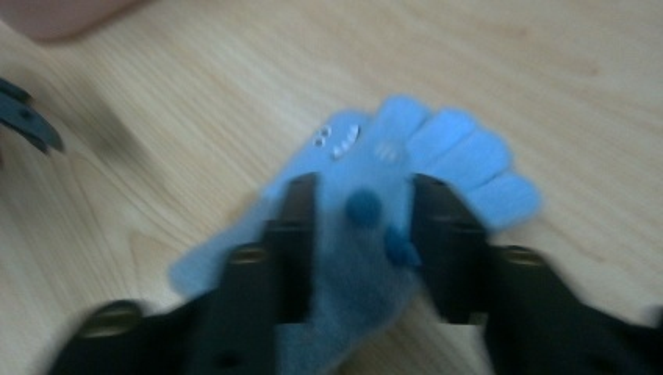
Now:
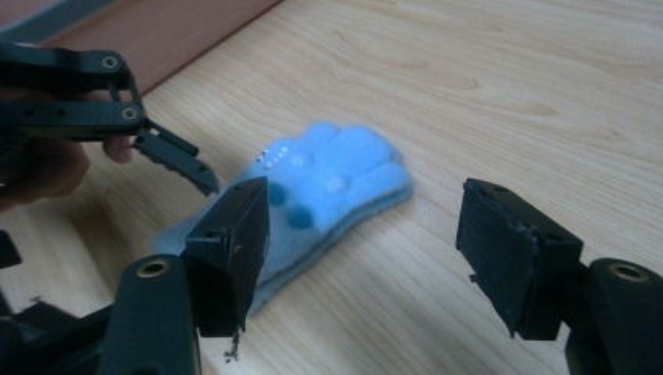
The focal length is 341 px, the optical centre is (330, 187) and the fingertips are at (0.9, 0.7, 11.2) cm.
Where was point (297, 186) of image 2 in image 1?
[391, 194]
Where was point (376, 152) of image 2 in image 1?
[492, 156]
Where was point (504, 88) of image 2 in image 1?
[631, 80]
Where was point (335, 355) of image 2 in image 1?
out of view
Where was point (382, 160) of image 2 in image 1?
[501, 168]
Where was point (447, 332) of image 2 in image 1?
out of view
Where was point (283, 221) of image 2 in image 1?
[380, 250]
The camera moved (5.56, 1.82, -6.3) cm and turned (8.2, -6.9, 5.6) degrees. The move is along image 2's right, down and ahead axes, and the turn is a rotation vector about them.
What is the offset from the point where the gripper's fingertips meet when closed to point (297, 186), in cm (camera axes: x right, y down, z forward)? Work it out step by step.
Match in image 1: (391, 194)
Lens distortion: small
Corrected for the turn = (391, 194) rotated by (-8.2, 6.9, -5.6) degrees = (438, 236)
Disparity in x = 438 − 297 = 141 px
Pixels from centre = 438 − 330 = 108 px
Depth = (focal length × move right − pixels from centre × move ahead) / disparity = (341 × 5.56 − 108 × (-6.3)) / 141 = (1895.96 − (-680.4)) / 141 = 2576.36 / 141 = 18.3 cm
Right of the camera = (x − centre x) × depth / focal length = (297 − 330) × 18.3 / 341 = -1.8 cm
Down from the camera = (y − centre y) × depth / focal length = (186 − 187) × 18.3 / 341 = -0.1 cm
Offset = (right, down, depth) − fingertips = (-1.8, -0.1, 18.3) − (0.9, 0.7, 11.2) = (-2.7, -0.8, 7.1) cm
Between the fingers? no
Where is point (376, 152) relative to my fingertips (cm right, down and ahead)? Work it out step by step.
Match in image 1: (492, 156)
Lens distortion: small
Corrected for the turn = (492, 156) rotated by (-8.2, 6.9, -5.6) degrees = (543, 186)
Disparity in x = 543 − 376 = 167 px
Pixels from centre = 543 − 330 = 213 px
Depth = (focal length × move right − pixels from centre × move ahead) / disparity = (341 × 5.56 − 213 × (-6.3)) / 167 = (1895.96 − (-1341.9)) / 167 = 3237.86 / 167 = 19.4 cm
Right of the camera = (x − centre x) × depth / focal length = (376 − 330) × 19.4 / 341 = 2.6 cm
Down from the camera = (y − centre y) × depth / focal length = (152 − 187) × 19.4 / 341 = -2.0 cm
Offset = (right, down, depth) − fingertips = (2.6, -2.0, 19.4) − (0.9, 0.7, 11.2) = (1.7, -2.7, 8.2) cm
Between the fingers? no
